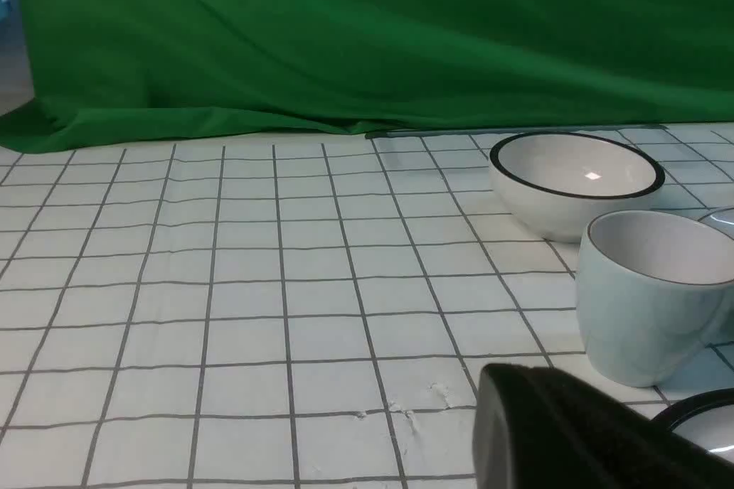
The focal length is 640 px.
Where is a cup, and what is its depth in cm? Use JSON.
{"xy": [647, 305], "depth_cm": 29.7}
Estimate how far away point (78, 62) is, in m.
0.63
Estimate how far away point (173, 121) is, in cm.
63.3
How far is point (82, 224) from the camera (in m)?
0.50
